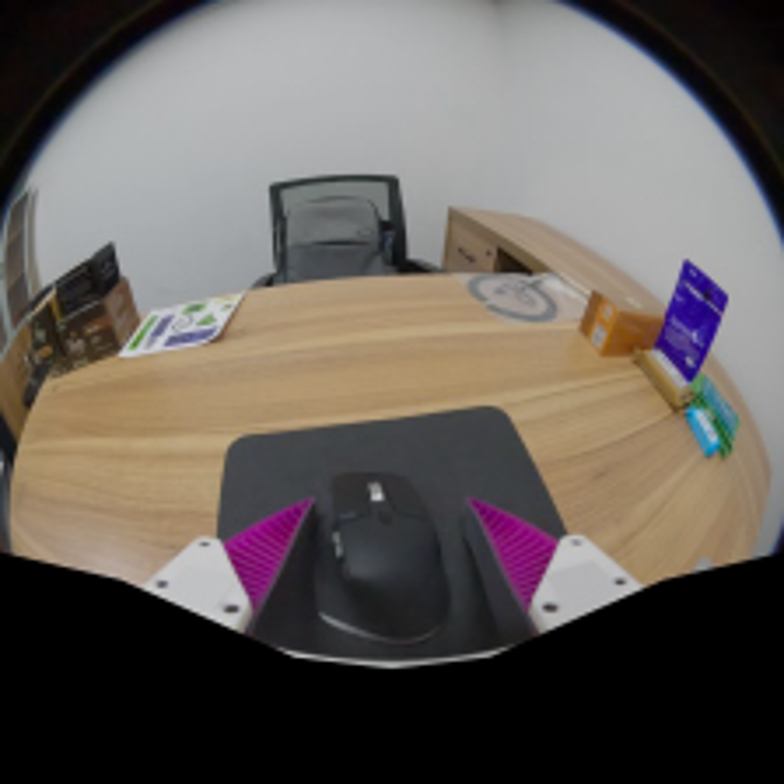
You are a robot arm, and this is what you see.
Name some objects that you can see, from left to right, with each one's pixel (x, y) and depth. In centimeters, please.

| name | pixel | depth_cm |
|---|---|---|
| white printed paper | [194, 323] | 37.7 |
| black office chair | [327, 225] | 74.6 |
| black computer mouse | [383, 575] | 13.3 |
| black mouse pad | [456, 456] | 23.9 |
| wooden cabinet | [477, 239] | 95.7 |
| brown cardboard box | [614, 330] | 34.1 |

